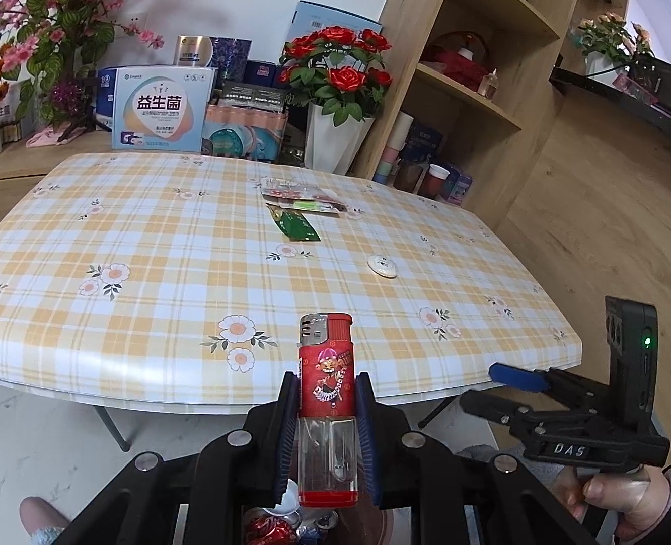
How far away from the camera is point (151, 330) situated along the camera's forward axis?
270mm

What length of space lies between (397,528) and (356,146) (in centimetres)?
99.7

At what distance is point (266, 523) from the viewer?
17.50 inches

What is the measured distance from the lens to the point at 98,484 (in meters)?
0.412

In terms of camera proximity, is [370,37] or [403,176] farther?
[403,176]

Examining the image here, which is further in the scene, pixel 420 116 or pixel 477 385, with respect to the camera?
pixel 420 116

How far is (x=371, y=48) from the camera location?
0.615 meters

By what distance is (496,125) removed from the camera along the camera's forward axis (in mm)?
860

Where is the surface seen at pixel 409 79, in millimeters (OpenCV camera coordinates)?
(183, -478, 642)

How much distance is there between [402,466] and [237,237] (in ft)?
1.358

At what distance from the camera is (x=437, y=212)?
0.818m

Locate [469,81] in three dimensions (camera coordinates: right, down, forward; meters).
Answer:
(0.443, -0.640, 0.812)

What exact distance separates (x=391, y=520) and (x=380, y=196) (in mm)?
696

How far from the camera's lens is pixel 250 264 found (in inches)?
15.68

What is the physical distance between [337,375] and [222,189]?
1.672 feet

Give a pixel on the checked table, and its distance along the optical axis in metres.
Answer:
[151,248], 0.362 metres

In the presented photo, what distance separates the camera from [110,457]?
0.479m

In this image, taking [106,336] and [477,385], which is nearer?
[106,336]
